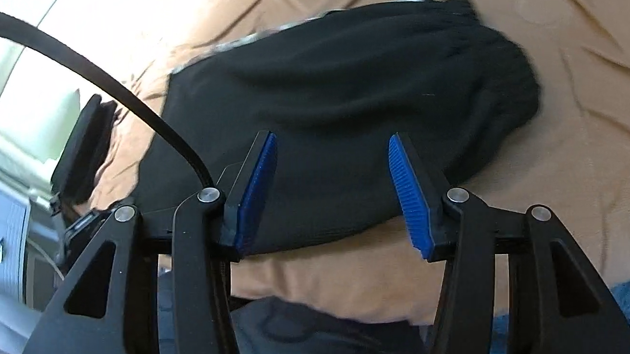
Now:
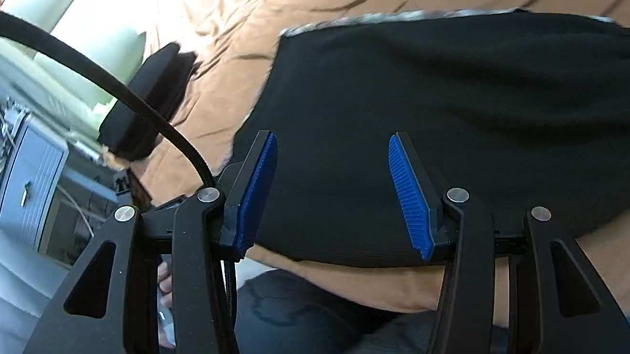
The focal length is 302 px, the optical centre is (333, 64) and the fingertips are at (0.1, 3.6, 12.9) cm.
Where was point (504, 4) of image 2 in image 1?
[332, 7]
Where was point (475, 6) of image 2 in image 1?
[303, 16]
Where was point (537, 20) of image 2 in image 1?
[341, 18]
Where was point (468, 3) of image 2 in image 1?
[300, 14]
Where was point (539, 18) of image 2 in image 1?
[344, 15]
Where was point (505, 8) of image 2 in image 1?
[322, 12]
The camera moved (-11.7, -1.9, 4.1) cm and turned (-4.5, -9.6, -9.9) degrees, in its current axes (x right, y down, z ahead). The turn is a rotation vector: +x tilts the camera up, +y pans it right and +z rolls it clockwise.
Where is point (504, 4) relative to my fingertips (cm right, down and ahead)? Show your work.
Match in image 1: (332, 7)
Lens distortion: too large to triangulate
Depth ≈ 28.9 cm
Right of the camera ≈ 18.8 cm
Down from the camera ≈ -6.7 cm
Offset = (right, down, depth) − fingertips = (18.8, -6.7, 28.9) − (0.1, 3.6, 12.9) = (18.7, -10.3, 16.0) cm
Between the fingers? no
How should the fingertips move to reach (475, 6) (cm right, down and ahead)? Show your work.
Match in image 1: (303, 16)
Lens distortion: too large to triangulate
Depth ≈ 31.1 cm
Right of the camera ≈ 16.1 cm
Down from the camera ≈ -6.7 cm
Offset = (right, down, depth) − fingertips = (16.1, -6.7, 31.1) − (0.1, 3.6, 12.9) = (16.0, -10.3, 18.2) cm
Between the fingers? no
